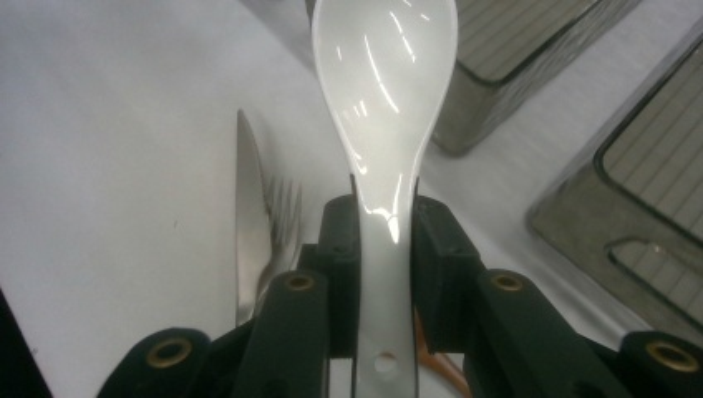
what is distance between the white spoon near column 385, row 100 and the spot at pixel column 252, row 213 The distance separating the white spoon near column 385, row 100 and the spot at pixel column 252, row 213 is roughly 5.5 inches.
1.5 inches: is the white spoon near column 385, row 100 farther than that from the camera? Yes.
Of the spot at pixel column 72, row 43 and the spot at pixel column 574, row 47, is the latter farther from the camera? No.
